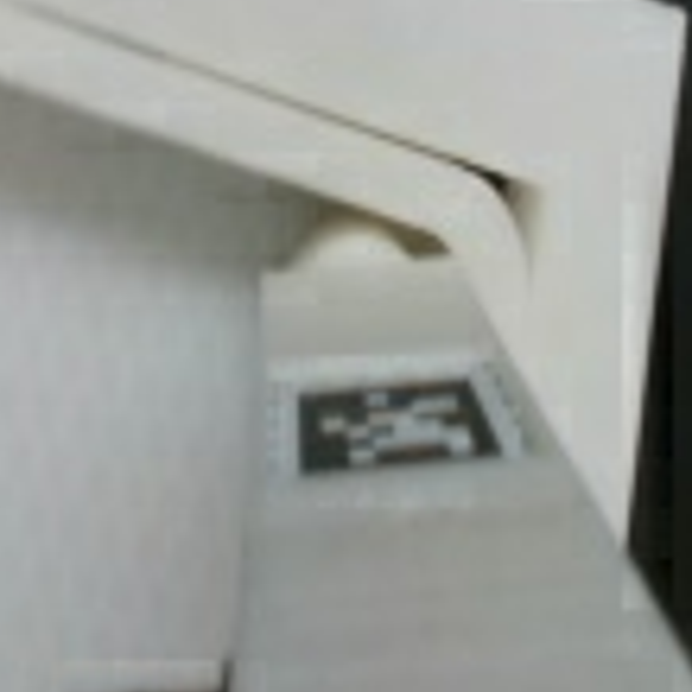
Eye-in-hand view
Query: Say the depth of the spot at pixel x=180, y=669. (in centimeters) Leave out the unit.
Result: 19.3
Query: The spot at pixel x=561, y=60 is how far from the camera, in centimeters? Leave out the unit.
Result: 16.2
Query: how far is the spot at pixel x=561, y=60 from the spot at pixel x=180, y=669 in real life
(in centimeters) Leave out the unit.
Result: 9.5
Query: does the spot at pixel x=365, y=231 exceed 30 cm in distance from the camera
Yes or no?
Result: No.
